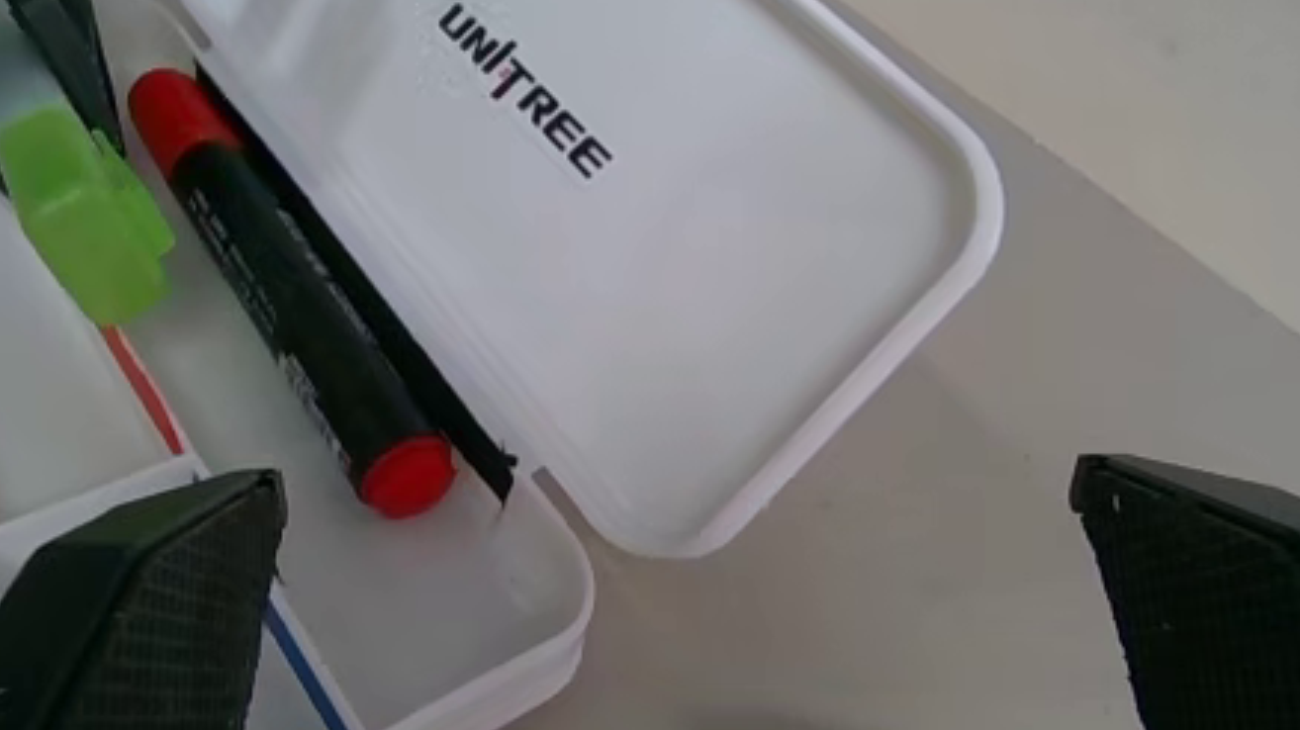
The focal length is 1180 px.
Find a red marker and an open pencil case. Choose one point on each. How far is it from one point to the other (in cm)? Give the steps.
Red marker: pixel (286, 283), depth: about 21.0 cm
Open pencil case: pixel (636, 283), depth: about 19.3 cm
Gap across the image: about 6.2 cm
Depth gap = 21.0 - 19.3 = 1.7 cm
Total distance = sqrt(gap across the image^2 + depth gap^2) = sqrt(6.2^2 + 1.7^2) = 6.4 cm
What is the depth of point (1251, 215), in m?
0.332
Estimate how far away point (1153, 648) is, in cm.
9.2
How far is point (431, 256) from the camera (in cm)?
21.7
